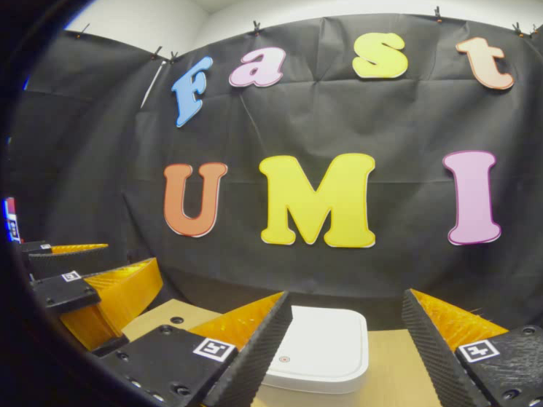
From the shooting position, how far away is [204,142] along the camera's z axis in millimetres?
842

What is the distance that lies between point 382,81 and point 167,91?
3.367 feet

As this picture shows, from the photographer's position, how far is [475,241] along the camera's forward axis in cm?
43.5

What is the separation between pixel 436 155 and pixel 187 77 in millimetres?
1139

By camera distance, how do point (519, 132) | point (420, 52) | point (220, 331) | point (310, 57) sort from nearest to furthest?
point (220, 331) < point (519, 132) < point (420, 52) < point (310, 57)

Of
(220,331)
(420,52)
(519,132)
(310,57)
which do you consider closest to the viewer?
(220,331)

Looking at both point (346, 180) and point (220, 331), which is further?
point (346, 180)

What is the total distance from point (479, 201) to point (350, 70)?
62.9 centimetres

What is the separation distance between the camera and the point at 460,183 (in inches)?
18.26

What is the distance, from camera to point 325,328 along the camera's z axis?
0.35 m

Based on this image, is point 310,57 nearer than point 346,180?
No

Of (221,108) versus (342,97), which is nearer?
(342,97)

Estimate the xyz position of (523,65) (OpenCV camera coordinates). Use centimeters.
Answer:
(81.0, -58.0, 28.7)

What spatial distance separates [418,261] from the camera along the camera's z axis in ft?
1.73

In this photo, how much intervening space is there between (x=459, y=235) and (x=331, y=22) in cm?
104.2

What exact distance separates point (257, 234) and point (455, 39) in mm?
1079

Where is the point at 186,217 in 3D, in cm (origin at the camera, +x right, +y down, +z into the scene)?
(-32.4, 5.9, 83.6)

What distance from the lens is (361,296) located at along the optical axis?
1.942 feet

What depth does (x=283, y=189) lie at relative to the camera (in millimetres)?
702

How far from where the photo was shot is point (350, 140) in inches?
24.85

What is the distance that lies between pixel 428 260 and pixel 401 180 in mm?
270

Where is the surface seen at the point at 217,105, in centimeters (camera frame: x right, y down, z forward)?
(-24.3, -42.2, 83.7)

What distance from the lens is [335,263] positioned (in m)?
0.63
